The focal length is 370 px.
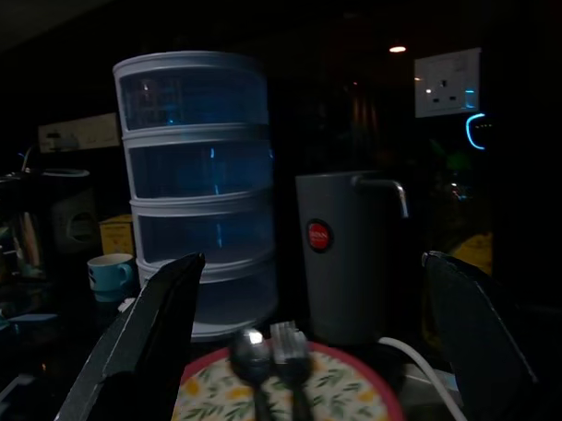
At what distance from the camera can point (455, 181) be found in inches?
19.02

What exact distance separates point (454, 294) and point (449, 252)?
1.422 ft

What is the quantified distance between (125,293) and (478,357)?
81.9 cm

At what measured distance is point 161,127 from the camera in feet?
1.769

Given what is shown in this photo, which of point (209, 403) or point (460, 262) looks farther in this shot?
point (209, 403)

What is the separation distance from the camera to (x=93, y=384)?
63 mm

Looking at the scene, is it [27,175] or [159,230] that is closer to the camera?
[159,230]

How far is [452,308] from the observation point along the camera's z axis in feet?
0.300

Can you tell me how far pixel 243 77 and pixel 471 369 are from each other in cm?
57.7

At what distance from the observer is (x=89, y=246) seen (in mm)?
894

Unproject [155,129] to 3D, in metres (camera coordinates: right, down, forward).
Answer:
(-0.181, -0.118, 0.541)

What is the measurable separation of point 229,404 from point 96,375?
30.9 cm

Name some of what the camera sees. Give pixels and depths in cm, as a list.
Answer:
- plate [344, 404]: 31.7 cm

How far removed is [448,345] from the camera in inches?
3.63

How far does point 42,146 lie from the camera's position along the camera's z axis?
1.181 metres

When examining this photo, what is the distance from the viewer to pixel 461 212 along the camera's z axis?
0.478 m

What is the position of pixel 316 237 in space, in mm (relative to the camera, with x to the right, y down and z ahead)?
(50, 36, 528)

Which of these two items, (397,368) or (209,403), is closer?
(209,403)
